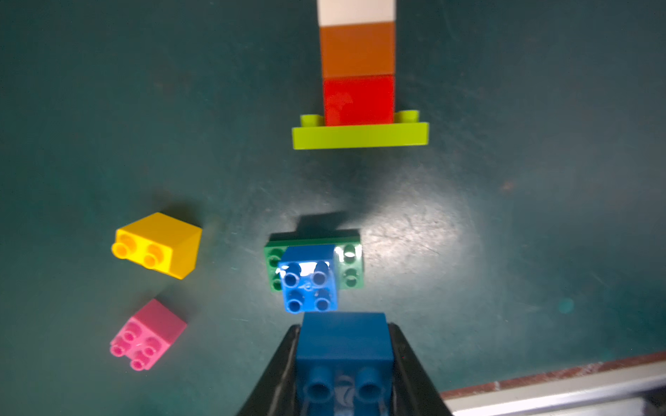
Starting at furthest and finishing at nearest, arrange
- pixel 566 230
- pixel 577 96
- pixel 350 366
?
1. pixel 566 230
2. pixel 577 96
3. pixel 350 366

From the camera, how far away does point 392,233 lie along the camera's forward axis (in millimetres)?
160

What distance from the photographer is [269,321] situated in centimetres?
18.6

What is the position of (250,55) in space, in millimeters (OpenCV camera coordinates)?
(-47, -82, 137)

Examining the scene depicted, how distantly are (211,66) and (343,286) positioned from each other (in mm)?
151

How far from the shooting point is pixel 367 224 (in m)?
0.16

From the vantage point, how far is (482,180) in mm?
147

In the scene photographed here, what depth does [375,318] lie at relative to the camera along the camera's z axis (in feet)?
0.28

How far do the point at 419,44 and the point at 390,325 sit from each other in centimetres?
13.5

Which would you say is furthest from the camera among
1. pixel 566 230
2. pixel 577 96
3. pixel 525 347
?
pixel 525 347

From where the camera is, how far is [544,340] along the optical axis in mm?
174

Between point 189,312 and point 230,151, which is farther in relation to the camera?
point 189,312

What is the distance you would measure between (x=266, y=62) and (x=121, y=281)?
0.19 metres

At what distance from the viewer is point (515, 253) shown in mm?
158

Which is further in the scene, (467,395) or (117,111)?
(467,395)

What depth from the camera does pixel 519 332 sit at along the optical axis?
173mm

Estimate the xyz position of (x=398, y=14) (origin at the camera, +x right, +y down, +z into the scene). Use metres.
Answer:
(0.035, -0.098, 0.127)

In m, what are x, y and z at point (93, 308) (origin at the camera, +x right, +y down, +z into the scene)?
(-0.193, 0.076, 0.194)

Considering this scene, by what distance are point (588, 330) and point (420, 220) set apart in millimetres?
148

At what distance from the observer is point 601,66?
0.13 meters

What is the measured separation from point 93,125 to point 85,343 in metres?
0.17

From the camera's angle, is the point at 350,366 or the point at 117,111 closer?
the point at 350,366

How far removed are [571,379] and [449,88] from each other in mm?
227
